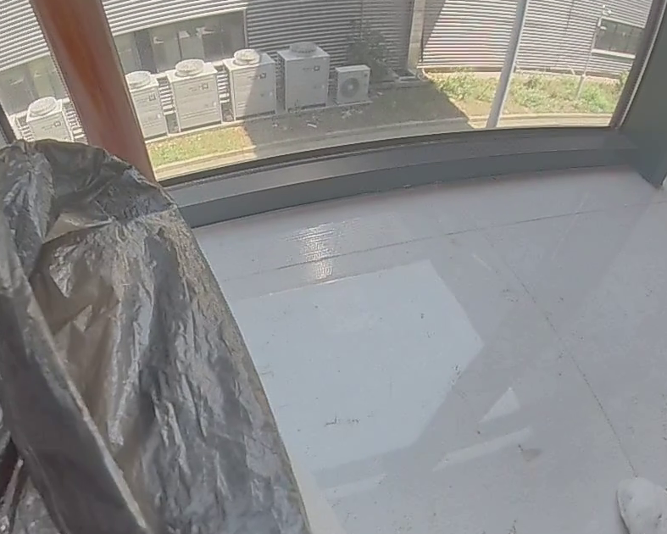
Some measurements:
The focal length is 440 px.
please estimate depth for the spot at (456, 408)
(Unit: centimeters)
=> Approx. 59.1 cm.
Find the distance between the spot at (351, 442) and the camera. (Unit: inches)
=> Approx. 21.0 in.
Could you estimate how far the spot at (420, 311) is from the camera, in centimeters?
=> Approx. 69.7 cm.
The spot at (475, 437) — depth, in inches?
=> Approx. 22.3 in.
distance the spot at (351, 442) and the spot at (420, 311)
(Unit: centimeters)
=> Approx. 24.3 cm.
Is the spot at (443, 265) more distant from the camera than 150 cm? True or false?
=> False.
